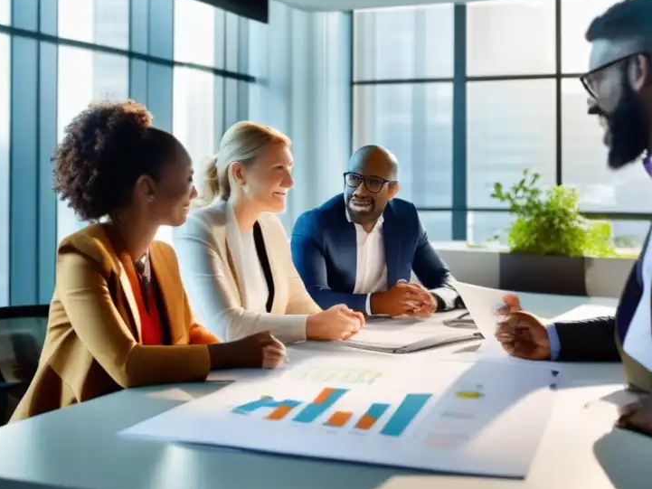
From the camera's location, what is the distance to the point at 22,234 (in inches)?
220

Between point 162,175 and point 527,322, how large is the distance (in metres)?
0.98

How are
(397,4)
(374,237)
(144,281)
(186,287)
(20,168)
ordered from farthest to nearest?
(397,4) → (20,168) → (374,237) → (186,287) → (144,281)

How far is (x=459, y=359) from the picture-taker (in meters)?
2.03

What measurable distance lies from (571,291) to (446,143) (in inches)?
228

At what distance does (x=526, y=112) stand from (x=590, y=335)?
25.4 ft

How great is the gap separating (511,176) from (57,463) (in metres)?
8.62

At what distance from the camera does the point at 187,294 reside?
8.77 feet

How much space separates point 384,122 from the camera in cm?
982

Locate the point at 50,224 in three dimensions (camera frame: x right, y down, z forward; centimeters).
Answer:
(-184, -13, 576)

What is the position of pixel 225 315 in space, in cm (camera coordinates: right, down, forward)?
(-29, 21, 251)

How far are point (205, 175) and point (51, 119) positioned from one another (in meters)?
3.11

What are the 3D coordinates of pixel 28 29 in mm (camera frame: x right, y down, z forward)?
(-1883, -1367, 5470)

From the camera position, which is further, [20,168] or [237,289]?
[20,168]

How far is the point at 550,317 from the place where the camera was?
298cm

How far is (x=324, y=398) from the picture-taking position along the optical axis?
5.29ft

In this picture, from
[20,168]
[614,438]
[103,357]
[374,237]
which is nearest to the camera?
[614,438]

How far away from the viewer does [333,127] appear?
9.34 meters

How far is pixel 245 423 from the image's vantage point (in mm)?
1450

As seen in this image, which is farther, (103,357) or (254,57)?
(254,57)

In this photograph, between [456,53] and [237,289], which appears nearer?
[237,289]

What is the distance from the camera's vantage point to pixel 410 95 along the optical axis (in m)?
9.67

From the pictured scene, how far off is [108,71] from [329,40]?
3557mm
